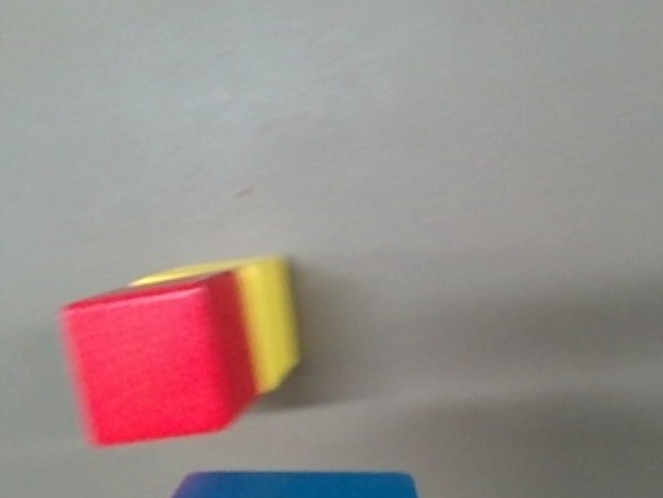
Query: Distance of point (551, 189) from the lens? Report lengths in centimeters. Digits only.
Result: 31.5
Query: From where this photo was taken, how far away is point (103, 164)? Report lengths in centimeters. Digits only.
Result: 34.4
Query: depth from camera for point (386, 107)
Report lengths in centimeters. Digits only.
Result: 32.3
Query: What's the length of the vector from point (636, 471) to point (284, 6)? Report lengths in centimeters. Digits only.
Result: 24.8
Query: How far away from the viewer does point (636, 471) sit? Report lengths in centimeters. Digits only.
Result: 31.9
